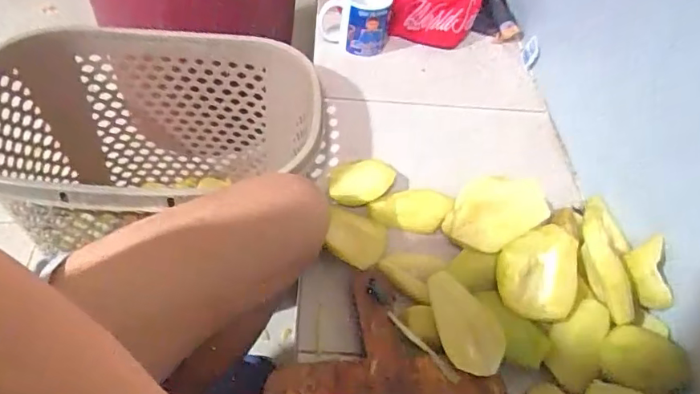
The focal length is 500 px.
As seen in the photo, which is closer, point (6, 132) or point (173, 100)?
point (6, 132)

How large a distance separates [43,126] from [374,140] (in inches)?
20.14

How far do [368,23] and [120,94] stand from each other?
42.6 centimetres

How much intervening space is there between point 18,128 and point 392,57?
0.601 meters

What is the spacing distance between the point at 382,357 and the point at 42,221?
0.436m

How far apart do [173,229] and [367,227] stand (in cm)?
23.4

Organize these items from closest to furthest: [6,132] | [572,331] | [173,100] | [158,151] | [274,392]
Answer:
[274,392], [572,331], [6,132], [173,100], [158,151]

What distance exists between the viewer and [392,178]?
65.8cm

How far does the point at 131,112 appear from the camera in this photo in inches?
32.56

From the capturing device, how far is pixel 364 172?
0.643m

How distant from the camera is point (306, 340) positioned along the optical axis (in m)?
0.525

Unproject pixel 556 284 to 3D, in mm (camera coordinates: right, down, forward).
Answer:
(214, 90, 533)

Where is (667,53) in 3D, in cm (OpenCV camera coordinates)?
(58.1, -26.5, 92.6)

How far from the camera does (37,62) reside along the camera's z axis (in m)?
0.730

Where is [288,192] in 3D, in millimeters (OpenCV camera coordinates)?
(-60, -5, 483)

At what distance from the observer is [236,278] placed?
476 millimetres

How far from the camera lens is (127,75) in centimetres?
77.0

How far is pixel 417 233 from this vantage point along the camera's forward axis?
625 mm

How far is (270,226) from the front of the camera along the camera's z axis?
1.512 feet

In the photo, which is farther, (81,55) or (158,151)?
(158,151)

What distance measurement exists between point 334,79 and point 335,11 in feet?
0.473

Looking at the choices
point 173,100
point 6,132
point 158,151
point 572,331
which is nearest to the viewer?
point 572,331

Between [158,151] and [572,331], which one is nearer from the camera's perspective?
[572,331]
